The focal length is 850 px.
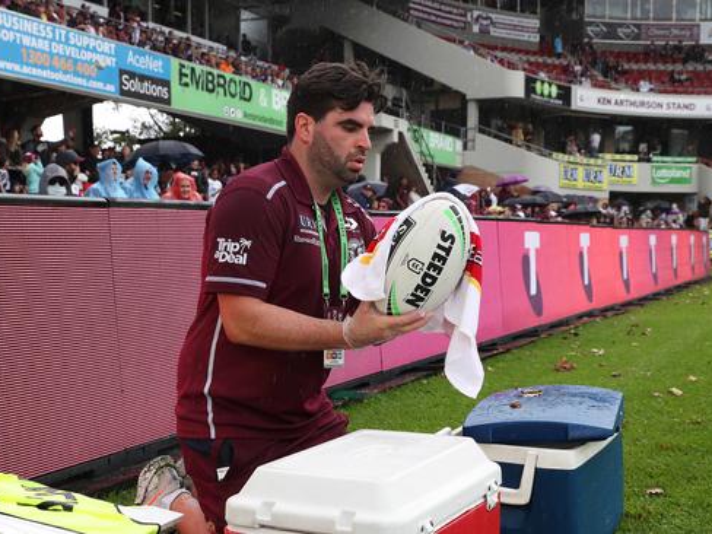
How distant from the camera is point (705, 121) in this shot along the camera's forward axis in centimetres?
5372

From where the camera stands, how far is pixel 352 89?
265 cm

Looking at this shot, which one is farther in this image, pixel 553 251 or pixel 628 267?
pixel 628 267

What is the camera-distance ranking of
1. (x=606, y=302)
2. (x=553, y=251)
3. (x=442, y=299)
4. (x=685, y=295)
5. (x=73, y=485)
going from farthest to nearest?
1. (x=685, y=295)
2. (x=606, y=302)
3. (x=553, y=251)
4. (x=73, y=485)
5. (x=442, y=299)

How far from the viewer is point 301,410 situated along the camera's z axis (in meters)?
2.75

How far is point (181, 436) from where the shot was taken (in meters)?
2.71

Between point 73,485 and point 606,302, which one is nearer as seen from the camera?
point 73,485

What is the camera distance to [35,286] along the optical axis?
438 centimetres

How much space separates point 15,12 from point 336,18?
26.6 metres

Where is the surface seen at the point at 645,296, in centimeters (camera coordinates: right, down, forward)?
(606, 63, 1779)

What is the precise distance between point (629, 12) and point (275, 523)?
196 feet

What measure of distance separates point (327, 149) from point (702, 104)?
5366cm

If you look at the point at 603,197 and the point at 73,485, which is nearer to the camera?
the point at 73,485

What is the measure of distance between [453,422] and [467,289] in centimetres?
391

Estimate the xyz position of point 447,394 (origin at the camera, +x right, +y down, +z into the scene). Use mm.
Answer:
(782, 1095, 7306)

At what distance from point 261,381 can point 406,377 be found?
229 inches

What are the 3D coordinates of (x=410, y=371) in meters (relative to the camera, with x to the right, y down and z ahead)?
(0.56, 1.06, 8.70)

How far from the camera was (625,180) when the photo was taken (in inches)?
1883

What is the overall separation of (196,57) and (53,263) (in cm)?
2017

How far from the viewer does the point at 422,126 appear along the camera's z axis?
38.7 m

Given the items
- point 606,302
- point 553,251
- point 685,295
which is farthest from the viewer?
point 685,295

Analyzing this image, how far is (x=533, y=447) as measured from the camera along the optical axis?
121 inches

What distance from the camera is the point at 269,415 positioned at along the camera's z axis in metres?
2.67
